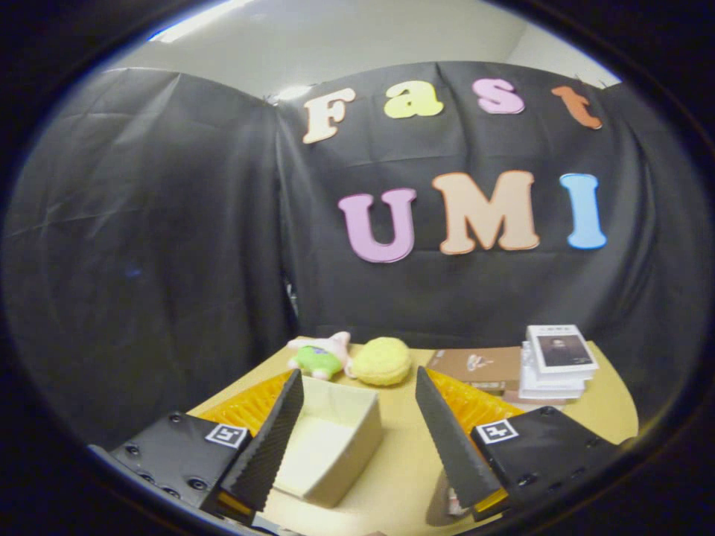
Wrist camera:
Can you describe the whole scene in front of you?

My two gripper fingers reach over a light wooden table that holds an open cream box, a pink and green plush, a round yellow plush, a flat brown box and a stack of white boxes or books. Behind the table hangs a black curtain with colourful letters spelling 'Fast UMI'. A pale wall and bright lights show above the curtain.

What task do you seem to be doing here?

Possibly putting the soft toys into the open box, though I'm not holding anything that I can see.

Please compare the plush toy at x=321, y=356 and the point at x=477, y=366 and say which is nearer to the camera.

the point at x=477, y=366

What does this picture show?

A two-fingered gripper is held over a light wooden table with an open pale box, soft toys and some boxes, in front of a black curtain with colourful letters.

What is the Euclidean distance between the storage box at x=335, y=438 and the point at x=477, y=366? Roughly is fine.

0.38 metres

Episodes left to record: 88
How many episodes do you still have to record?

88 episodes

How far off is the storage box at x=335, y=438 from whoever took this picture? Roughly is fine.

0.37 metres

